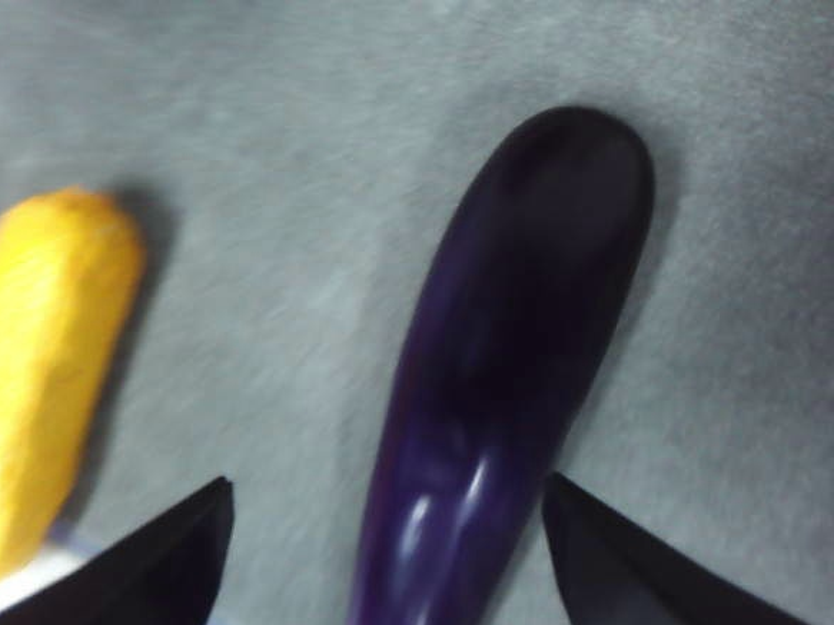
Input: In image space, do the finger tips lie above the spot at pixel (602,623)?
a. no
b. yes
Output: b
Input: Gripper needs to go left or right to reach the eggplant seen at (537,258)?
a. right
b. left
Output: a
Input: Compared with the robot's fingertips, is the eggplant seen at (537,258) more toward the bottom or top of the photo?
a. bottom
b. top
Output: b
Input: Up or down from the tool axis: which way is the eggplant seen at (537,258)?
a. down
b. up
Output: b
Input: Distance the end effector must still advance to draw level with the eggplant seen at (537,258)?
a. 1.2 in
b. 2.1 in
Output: b
